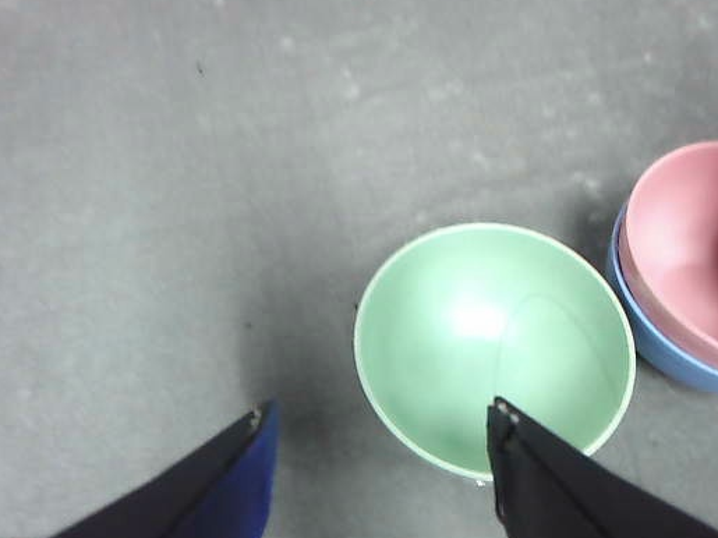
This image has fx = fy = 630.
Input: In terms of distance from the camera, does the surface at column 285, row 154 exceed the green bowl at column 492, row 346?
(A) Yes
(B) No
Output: (A) Yes
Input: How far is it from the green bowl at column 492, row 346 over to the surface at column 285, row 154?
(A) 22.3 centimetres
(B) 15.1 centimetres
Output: (A) 22.3 centimetres
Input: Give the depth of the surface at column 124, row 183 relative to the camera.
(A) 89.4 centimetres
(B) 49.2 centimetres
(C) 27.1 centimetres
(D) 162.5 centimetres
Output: (B) 49.2 centimetres
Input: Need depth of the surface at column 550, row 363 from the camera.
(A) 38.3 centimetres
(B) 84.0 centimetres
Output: (A) 38.3 centimetres
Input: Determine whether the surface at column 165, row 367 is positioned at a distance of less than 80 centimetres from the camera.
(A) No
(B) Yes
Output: (B) Yes
